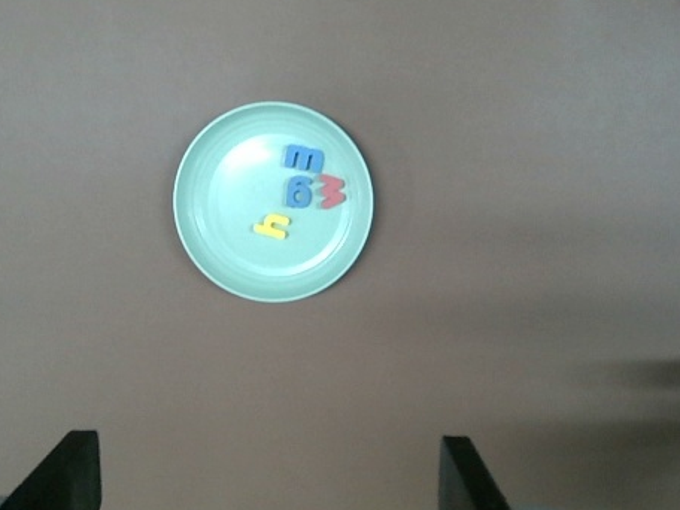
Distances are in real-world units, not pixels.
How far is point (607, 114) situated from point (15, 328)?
66.3 cm

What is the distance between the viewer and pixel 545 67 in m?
0.578

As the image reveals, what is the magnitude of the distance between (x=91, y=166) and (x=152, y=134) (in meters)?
0.073

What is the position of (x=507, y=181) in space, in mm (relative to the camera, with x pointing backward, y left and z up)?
(-597, -170, 75)

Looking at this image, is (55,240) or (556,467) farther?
(556,467)

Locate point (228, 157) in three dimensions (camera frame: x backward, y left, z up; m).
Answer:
(-0.584, 0.114, 0.100)

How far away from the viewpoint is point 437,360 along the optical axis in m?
0.628

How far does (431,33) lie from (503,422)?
1.366 ft

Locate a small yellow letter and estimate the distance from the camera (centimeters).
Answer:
(270, 230), 59.5 centimeters

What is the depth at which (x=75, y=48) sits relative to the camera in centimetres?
56.6

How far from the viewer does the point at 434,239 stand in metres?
0.606

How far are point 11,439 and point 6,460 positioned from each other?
2.7 cm

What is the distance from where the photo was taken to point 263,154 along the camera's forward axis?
1.915ft

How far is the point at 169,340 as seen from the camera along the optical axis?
0.620 meters

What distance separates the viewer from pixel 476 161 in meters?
0.593

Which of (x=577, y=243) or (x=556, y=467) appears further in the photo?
(x=556, y=467)

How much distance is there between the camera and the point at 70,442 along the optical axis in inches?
5.46

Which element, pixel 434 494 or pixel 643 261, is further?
pixel 434 494
